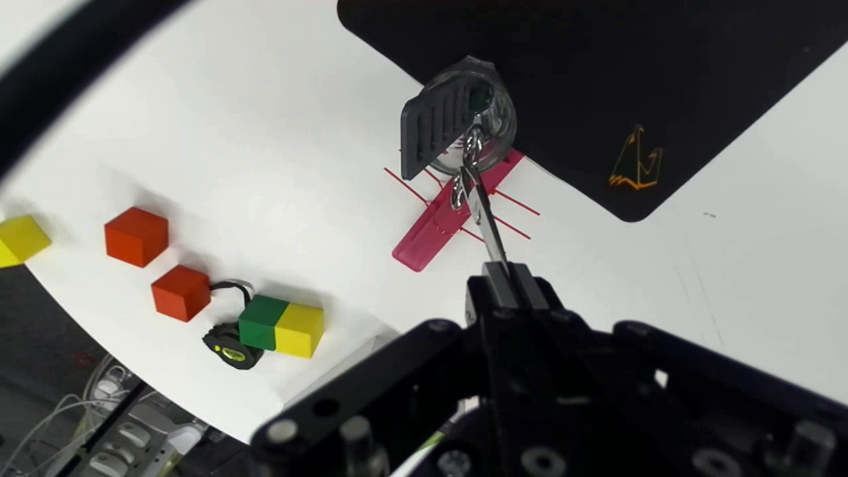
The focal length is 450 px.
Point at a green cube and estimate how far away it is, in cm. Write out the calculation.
Location: (260, 315)
Opposite edges: (253, 347), (267, 296)
Size in the image = sqrt((267 - 253)^2 + (347 - 296)^2) = 53 px
Physical size ≈ 6.8 cm
Depth = focal length * physical size / size in the image = 450 * 6.8 / 53 = 57.7 cm
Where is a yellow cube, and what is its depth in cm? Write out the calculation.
Location: (299, 328)
Opposite edges: (293, 354), (304, 305)
Size in the image = sqrt((304 - 293)^2 + (354 - 305)^2) = 50 px
Physical size ≈ 6.5 cm
Depth = focal length * physical size / size in the image = 450 * 6.5 / 50 = 58.5 cm
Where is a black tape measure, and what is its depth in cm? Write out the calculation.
Location: (240, 355)
Opposite edges: (214, 327), (253, 366)
Size in the image = sqrt((253 - 214)^2 + (366 - 327)^2) = 55 px
Physical size ≈ 7.9 cm
Depth = focal length * physical size / size in the image = 450 * 7.9 / 55 = 64.6 cm
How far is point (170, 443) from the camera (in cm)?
182.4
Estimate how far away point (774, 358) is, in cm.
54.2
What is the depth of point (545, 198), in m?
0.482
